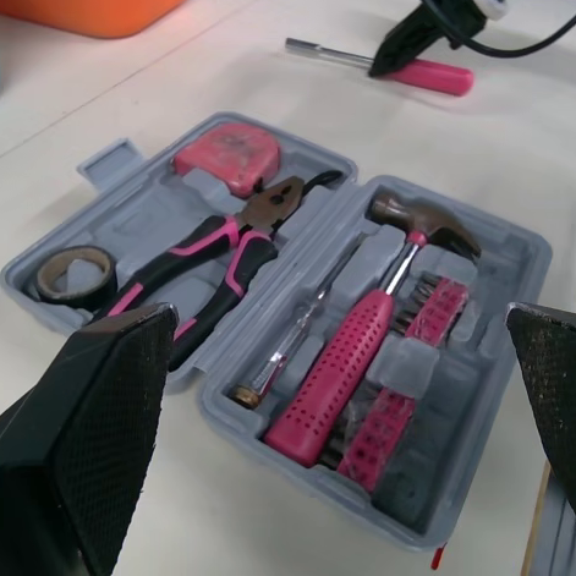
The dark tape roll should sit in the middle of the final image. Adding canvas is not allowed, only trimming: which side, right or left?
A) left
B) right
B)
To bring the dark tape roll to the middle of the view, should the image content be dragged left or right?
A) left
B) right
B)
